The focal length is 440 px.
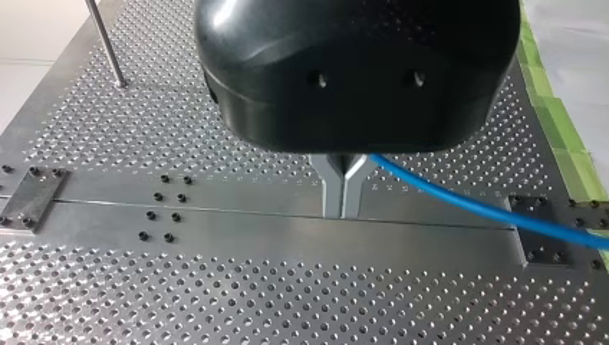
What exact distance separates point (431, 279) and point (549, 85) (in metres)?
0.439

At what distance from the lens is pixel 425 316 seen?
46.1 cm

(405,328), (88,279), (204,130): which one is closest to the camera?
(405,328)

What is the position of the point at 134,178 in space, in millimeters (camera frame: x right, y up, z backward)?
(-231, 10, -577)

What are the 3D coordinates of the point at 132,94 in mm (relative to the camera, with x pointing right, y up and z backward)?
(-278, 145, -690)

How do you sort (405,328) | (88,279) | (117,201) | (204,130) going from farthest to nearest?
(204,130) > (117,201) > (88,279) > (405,328)

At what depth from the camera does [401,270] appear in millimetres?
496

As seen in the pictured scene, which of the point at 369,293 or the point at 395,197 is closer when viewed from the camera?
the point at 369,293

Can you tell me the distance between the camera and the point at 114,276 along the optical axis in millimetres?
485

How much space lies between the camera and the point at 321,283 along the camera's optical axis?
19.05 inches

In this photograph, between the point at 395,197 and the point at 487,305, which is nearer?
the point at 487,305

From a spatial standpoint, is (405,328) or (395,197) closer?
(405,328)

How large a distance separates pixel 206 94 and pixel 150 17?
0.876 feet

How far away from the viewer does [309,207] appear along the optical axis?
0.552 meters

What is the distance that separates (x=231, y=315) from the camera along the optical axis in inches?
18.03

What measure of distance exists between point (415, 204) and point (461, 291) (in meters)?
0.123

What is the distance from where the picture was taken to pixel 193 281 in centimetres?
48.3

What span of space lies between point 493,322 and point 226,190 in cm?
34.8

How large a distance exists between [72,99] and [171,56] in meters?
0.176

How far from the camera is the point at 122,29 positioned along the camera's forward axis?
808mm

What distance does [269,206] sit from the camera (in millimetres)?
552

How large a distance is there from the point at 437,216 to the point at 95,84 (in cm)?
56.5

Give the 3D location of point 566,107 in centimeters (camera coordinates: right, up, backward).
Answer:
(40.4, 12.4, -68.8)
